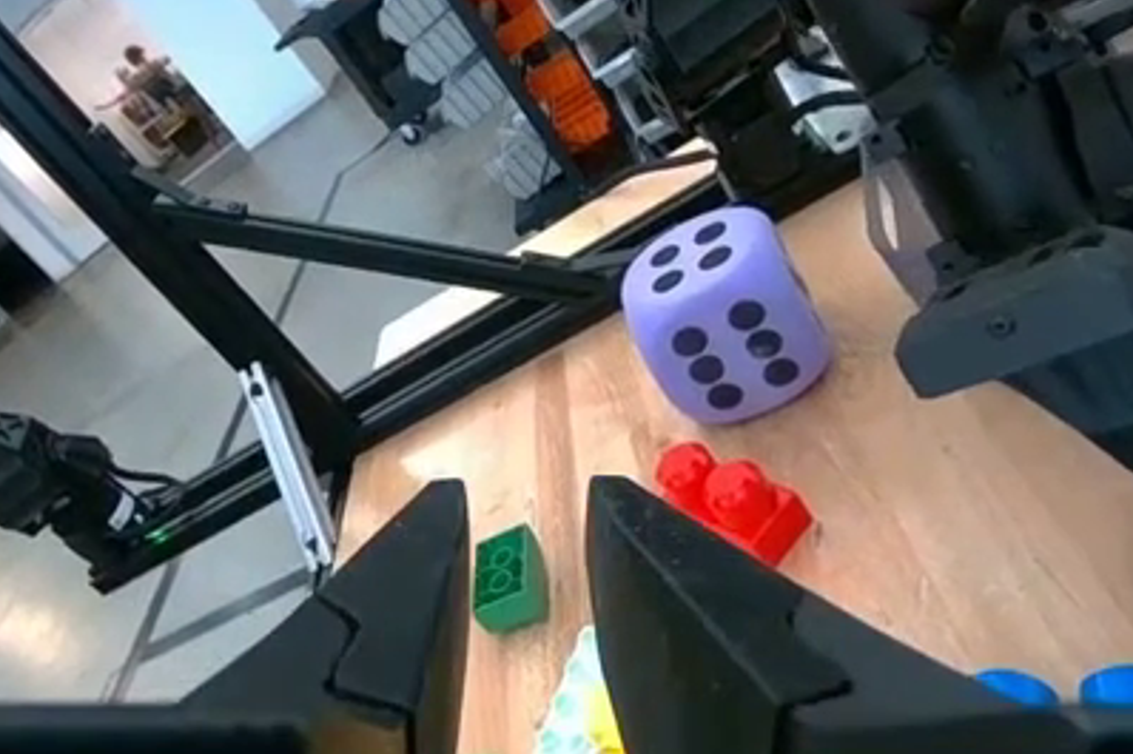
For grasp planning: is the width of the purple die more than 6 centimeters? (yes/no)

yes

which direction does the purple die need to be dragged to reach the green brick at column 508, row 559, right or left?

left

The purple die is the goal: which vertical direction on screen gets the green brick at column 508, row 559 there?

up

